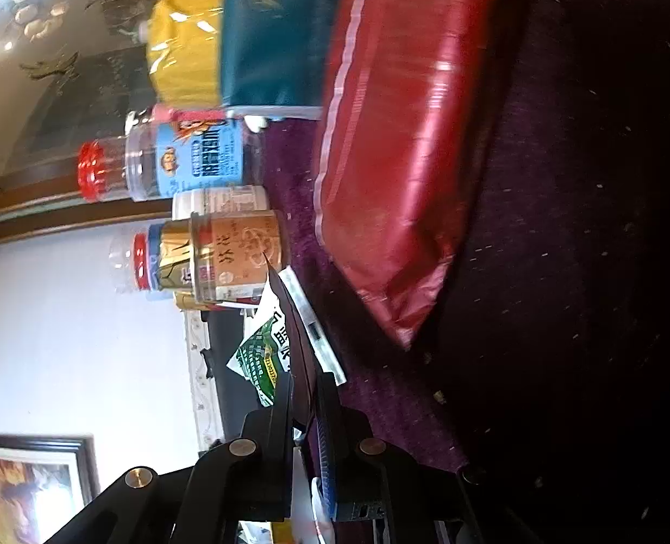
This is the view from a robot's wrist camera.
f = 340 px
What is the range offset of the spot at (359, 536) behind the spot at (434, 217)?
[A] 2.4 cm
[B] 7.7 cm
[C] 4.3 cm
[B] 7.7 cm
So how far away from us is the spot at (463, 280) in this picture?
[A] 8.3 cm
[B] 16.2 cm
[A] 8.3 cm
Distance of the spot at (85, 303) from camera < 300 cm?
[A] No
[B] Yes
[B] Yes
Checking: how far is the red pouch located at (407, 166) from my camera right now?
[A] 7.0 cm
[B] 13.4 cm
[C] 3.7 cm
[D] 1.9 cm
[A] 7.0 cm
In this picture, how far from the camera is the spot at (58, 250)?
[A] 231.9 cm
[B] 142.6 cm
[B] 142.6 cm
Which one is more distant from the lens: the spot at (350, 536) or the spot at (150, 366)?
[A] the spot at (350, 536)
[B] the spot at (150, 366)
[B] the spot at (150, 366)
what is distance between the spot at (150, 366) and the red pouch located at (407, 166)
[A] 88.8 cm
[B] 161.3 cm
[B] 161.3 cm
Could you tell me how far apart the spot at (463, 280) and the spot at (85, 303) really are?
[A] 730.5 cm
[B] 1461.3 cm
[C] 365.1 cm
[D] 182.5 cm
[D] 182.5 cm
